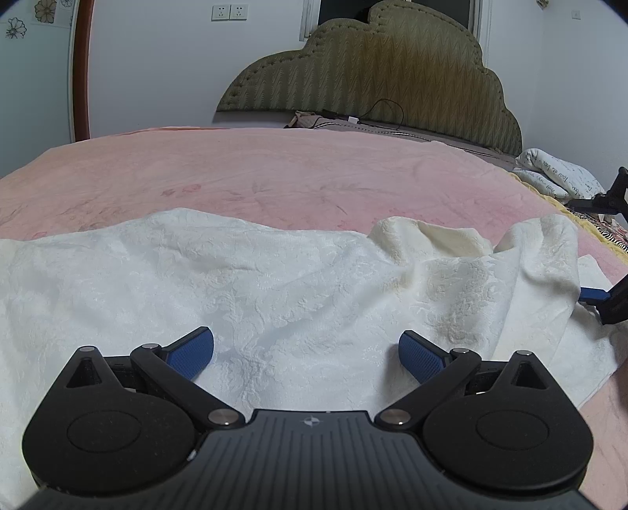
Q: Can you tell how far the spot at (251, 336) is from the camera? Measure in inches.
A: 5.8
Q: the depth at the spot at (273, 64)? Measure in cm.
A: 120.6
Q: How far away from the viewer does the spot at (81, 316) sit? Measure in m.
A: 0.127
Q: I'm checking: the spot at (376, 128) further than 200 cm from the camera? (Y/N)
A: N
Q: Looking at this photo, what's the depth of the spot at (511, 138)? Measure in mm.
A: 1620
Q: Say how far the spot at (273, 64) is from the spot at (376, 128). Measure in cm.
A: 61.2
